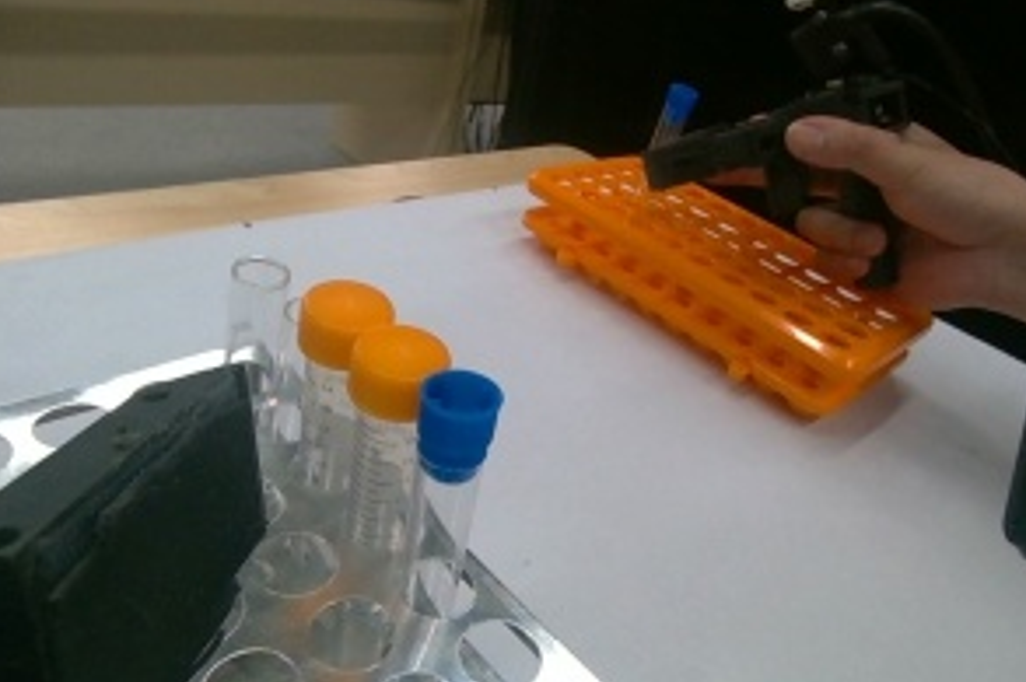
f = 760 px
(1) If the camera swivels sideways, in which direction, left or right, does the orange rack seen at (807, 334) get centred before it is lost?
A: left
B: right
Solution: B
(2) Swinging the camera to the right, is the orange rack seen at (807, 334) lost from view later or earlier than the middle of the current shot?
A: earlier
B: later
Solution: B
